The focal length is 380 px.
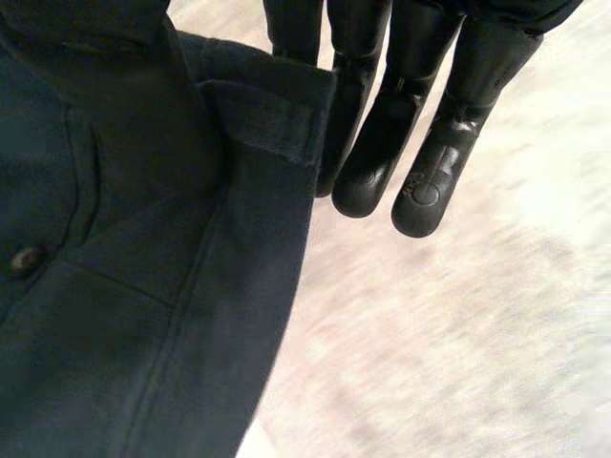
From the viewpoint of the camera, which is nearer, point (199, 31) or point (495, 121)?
point (495, 121)

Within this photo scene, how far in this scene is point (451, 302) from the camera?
23.34 inches

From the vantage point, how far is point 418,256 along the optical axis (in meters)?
0.609

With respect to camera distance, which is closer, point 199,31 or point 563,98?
point 563,98

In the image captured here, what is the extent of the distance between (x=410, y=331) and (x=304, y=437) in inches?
9.91

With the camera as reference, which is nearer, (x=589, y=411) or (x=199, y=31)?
(x=589, y=411)

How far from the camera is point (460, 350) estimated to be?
58.4cm

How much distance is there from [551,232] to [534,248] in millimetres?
35

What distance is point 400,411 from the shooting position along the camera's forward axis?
595 mm

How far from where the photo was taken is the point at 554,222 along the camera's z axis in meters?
0.571

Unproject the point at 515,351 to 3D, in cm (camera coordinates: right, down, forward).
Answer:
(32.5, 19.2, 56.9)

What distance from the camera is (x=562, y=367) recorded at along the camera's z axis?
1.817 ft

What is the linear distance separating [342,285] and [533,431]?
1.162ft

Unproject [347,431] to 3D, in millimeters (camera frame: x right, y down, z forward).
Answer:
(73, 336, 610)

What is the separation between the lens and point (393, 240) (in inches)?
24.37

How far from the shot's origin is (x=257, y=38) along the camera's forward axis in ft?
2.301

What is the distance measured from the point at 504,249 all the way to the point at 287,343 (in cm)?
38.2

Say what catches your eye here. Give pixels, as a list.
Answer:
- waistband (268,106)
- button (25,260)
